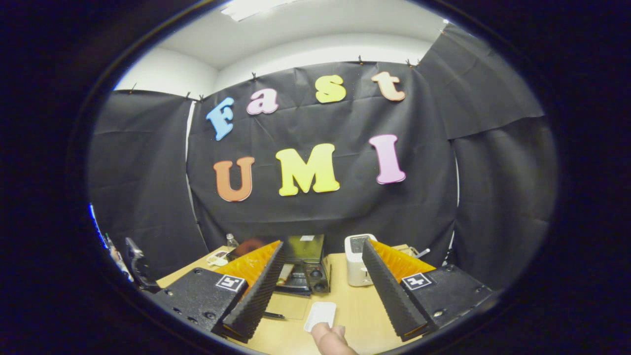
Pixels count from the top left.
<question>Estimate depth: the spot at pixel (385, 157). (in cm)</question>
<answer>82.2</answer>
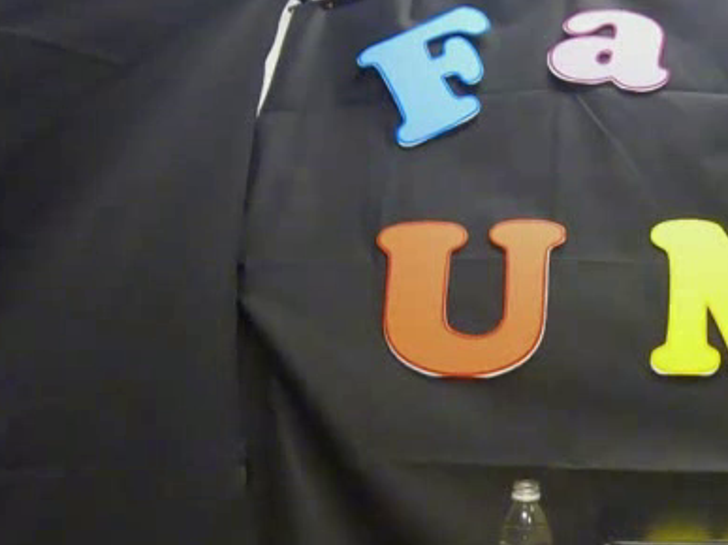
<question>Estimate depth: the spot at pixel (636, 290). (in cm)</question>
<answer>87.5</answer>
